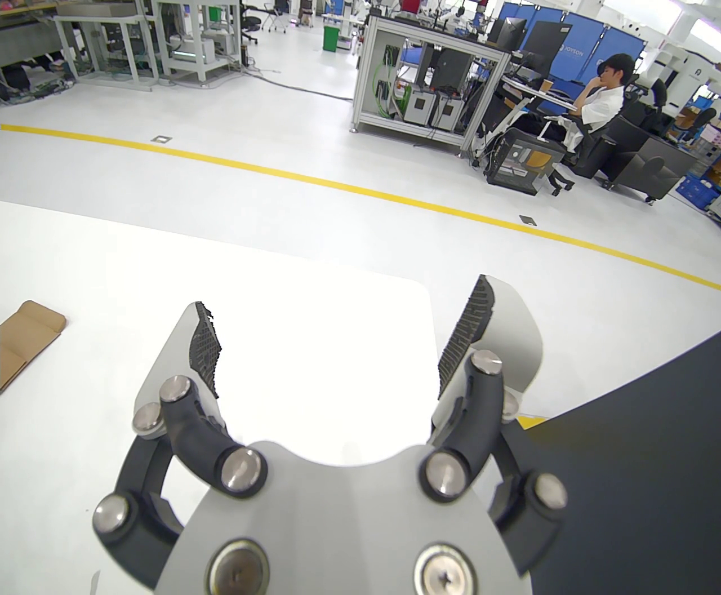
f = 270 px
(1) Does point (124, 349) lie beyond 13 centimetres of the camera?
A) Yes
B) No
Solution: A
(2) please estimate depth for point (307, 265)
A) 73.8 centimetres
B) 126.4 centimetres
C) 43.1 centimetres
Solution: C
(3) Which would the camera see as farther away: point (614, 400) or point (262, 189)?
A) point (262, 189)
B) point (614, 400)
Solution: A
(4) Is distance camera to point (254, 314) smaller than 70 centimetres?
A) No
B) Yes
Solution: B
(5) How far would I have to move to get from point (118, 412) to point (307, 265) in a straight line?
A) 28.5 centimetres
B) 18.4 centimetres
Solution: A
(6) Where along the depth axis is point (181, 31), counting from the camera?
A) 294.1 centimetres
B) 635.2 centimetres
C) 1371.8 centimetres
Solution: A
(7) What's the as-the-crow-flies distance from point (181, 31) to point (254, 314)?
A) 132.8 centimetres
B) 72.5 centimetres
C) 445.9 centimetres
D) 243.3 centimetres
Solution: C
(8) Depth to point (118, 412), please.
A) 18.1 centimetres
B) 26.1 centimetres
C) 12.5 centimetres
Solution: B
